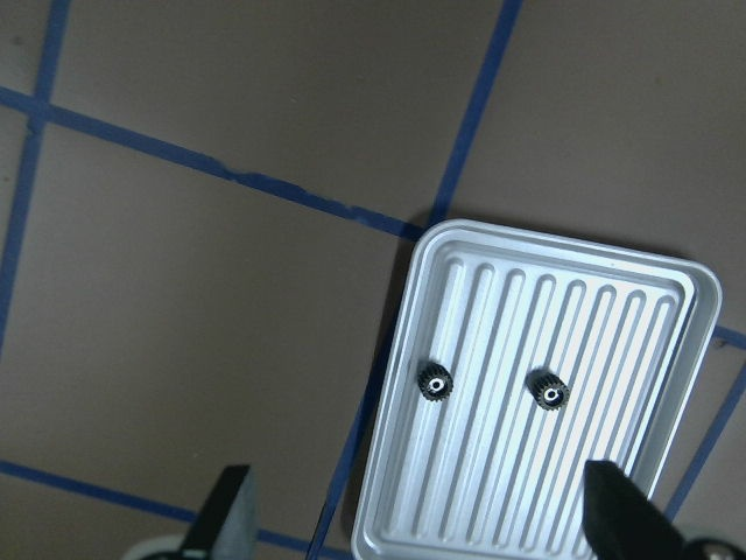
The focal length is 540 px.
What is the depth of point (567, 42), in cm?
30.8
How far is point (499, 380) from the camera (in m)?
0.358
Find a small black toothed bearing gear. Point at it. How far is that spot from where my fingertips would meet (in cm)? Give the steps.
Where the fingertips would meet: at (415, 475), depth: about 16.0 cm
Small black toothed bearing gear: at (434, 379), depth: about 34.3 cm
Ahead = object depth - fingertip depth = 34.3 - 16.0 = 18.3 cm
Right of the fingertips: about 2.5 cm
Down from the fingertips: about 0.5 cm
Distance = sqrt(ahead^2 + right^2 + down^2) = sqrt(18.3^2 + 2.5^2 + 0.5^2) = 18.5 cm
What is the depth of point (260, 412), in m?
0.362
